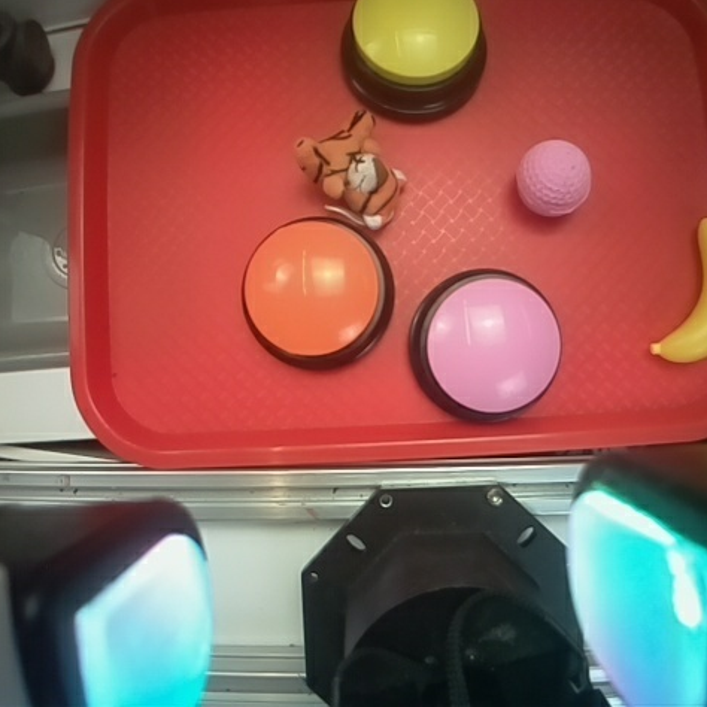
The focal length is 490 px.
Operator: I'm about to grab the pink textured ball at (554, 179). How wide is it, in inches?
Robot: 1.6 in
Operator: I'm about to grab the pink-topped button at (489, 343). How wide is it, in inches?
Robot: 3.3 in
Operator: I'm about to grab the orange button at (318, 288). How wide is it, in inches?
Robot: 3.2 in
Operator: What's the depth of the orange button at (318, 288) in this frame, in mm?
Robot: 261 mm
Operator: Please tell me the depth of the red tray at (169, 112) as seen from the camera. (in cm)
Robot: 29.6 cm
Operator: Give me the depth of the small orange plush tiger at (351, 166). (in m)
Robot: 0.267 m
